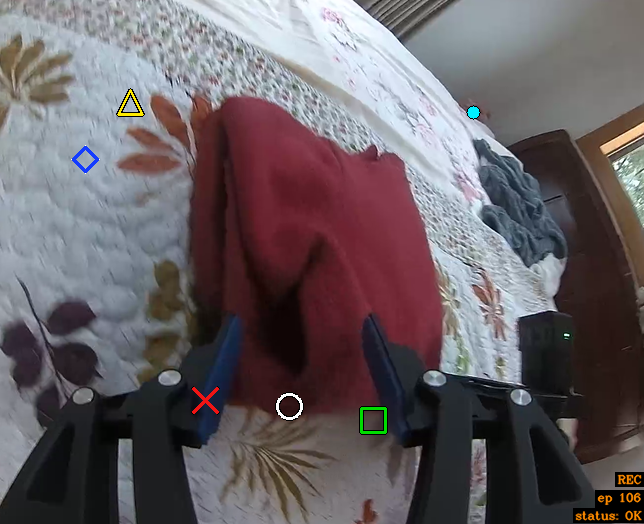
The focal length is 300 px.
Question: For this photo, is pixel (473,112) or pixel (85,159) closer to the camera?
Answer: pixel (85,159)

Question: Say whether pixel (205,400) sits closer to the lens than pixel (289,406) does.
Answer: yep

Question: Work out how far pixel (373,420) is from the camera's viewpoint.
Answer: 0.242 m

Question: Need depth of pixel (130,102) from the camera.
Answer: 0.176 m

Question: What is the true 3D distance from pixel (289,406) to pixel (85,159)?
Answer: 0.204 m

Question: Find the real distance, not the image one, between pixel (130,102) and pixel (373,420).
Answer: 0.333 m

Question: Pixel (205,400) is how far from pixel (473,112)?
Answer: 2.092 m

